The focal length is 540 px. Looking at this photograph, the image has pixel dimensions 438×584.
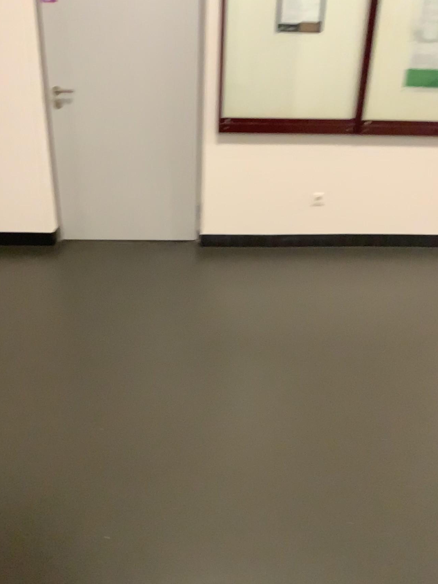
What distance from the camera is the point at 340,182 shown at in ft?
12.4

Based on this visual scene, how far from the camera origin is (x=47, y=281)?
329 centimetres

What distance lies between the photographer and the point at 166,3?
3.30m

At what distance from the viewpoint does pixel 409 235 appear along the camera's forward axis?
4.01 meters

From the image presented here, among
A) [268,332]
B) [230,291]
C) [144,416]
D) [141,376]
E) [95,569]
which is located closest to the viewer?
[95,569]

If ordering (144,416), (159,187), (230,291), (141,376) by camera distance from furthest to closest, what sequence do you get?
(159,187) > (230,291) > (141,376) > (144,416)

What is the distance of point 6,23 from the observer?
126 inches

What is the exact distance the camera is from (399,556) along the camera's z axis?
163 cm

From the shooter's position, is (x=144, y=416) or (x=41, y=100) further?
(x=41, y=100)

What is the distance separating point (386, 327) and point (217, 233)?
142cm

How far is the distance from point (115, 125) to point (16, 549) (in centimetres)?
273

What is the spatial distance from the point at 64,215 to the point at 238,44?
1.64 m

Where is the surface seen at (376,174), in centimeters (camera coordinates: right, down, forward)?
(109, -82, 379)

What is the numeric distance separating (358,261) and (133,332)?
1.75 metres

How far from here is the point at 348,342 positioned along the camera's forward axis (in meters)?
2.76

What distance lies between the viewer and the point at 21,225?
3.72m

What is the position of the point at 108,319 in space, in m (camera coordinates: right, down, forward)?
(-0.59, 0.15, 2.89)

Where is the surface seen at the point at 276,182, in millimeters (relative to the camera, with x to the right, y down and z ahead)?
(397, -757, 3750)

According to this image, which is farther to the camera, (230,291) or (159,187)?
(159,187)

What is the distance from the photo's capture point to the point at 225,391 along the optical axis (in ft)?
7.71

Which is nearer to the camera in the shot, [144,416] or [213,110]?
[144,416]

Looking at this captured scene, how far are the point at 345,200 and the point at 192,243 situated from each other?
113cm

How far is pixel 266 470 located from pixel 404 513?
466 millimetres
